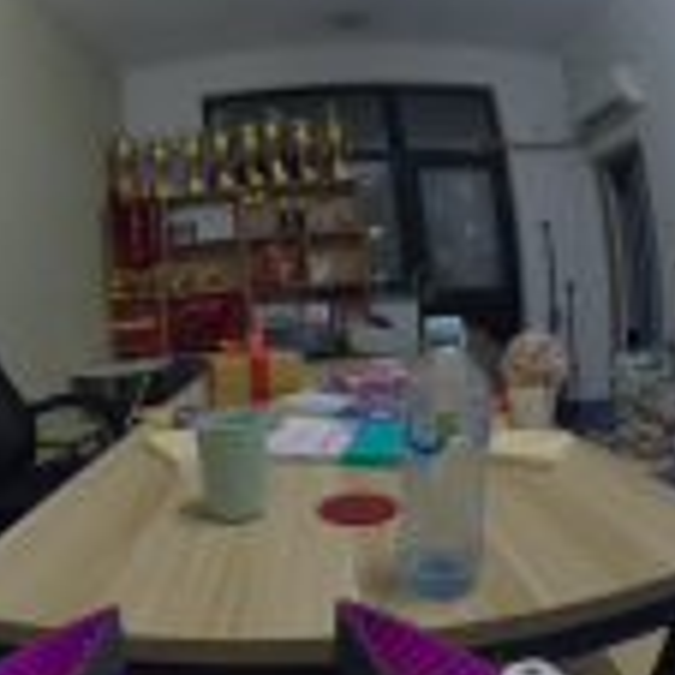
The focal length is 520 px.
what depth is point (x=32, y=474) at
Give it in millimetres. approx. 1516 mm
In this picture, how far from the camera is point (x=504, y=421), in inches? approx. 35.8 in
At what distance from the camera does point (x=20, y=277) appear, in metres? approx. 2.332 m
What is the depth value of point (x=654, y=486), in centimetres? approx. 57.6 cm
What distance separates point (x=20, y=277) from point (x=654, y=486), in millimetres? approx. 2741 mm
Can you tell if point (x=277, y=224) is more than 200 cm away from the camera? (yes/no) yes
